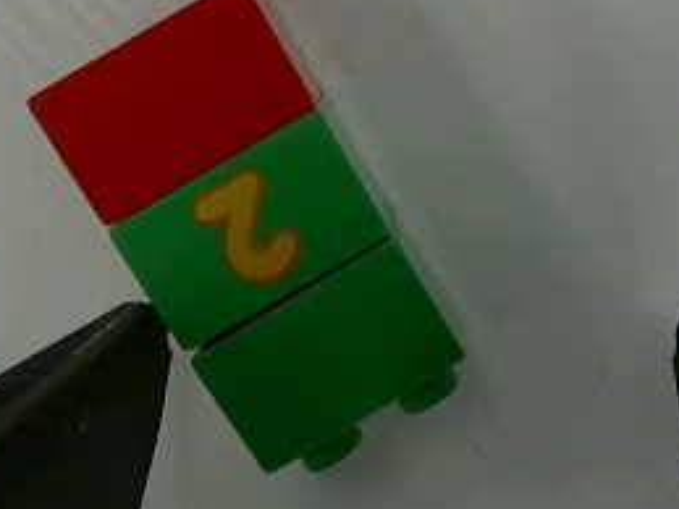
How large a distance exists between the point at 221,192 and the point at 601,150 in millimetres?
64

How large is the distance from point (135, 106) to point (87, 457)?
0.043 metres

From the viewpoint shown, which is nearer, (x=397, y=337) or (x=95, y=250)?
(x=397, y=337)

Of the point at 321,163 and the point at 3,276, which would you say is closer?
the point at 321,163

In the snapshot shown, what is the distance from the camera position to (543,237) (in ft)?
0.542

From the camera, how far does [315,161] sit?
0.132 metres

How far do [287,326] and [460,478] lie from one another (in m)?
0.054

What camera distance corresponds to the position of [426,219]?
165mm

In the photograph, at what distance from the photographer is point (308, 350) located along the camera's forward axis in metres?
0.138

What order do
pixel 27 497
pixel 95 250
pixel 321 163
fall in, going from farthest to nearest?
pixel 95 250 → pixel 321 163 → pixel 27 497

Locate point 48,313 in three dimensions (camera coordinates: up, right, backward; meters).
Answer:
(-0.009, -0.046, -0.170)

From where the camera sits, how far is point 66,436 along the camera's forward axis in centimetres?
11.5

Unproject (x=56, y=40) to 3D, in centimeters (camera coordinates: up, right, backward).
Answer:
(3.3, -4.3, -16.0)

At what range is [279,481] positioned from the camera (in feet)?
0.575

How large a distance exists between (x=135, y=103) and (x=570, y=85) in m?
0.069

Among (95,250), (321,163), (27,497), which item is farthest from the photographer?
(95,250)

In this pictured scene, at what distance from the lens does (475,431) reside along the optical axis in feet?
0.566

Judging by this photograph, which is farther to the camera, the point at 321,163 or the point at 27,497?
the point at 321,163

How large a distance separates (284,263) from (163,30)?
1.31 inches

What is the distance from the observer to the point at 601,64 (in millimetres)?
159

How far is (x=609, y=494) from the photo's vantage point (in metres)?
0.175

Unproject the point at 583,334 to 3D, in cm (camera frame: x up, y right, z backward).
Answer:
(-1.3, 4.0, -16.9)
